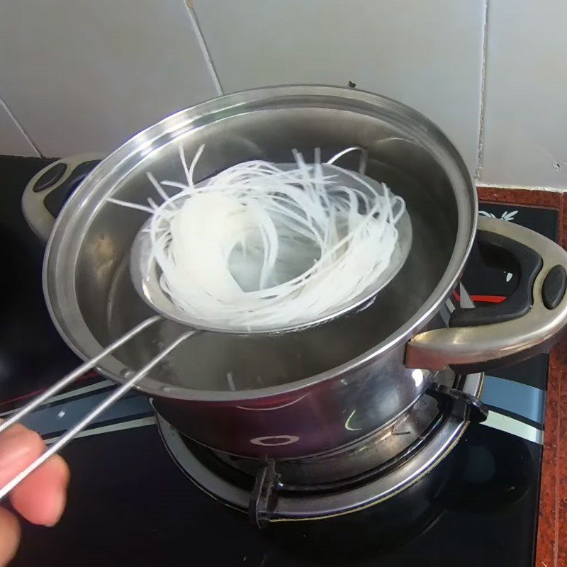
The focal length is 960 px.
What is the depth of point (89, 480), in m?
0.489
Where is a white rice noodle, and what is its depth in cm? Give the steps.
Pixel: (269, 242)
Edges: (152, 250), (397, 231)
Size in the image = sqrt((397 - 152)**2 + (250 - 231)**2) = 246 px
Real size ~ 12.2 cm
Distance from the camera = focal length * real size / size in the image = 960 * 12.2 / 246 = 47.6 cm
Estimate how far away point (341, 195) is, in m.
0.485
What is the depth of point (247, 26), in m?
0.522
